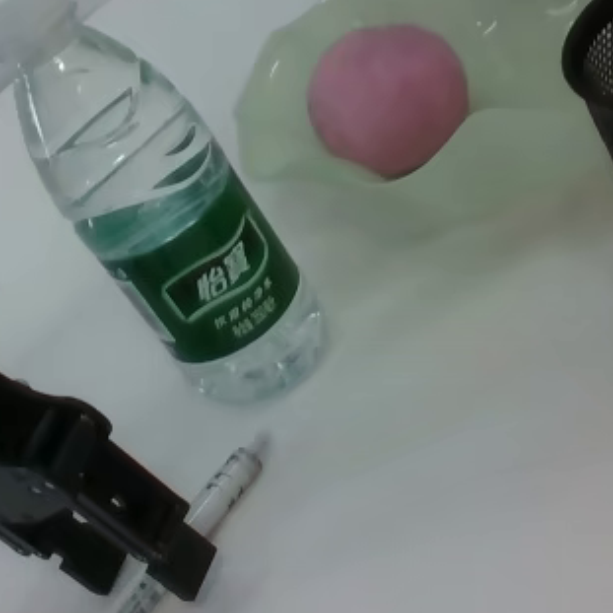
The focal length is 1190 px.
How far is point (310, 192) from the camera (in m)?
0.551
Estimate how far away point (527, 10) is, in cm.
55.2
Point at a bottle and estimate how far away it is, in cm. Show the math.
Position in the image: (129, 158)
Edge pixels: (78, 231), (210, 132)
Apparent size = √((210 - 78)² + (231 - 132)²) = 165 px
Actual size ≈ 5.7 cm
Distance from the camera = focal length · actual size / apparent size = 1190 · 5.7 / 165 = 41.1 cm
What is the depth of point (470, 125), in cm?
40.3
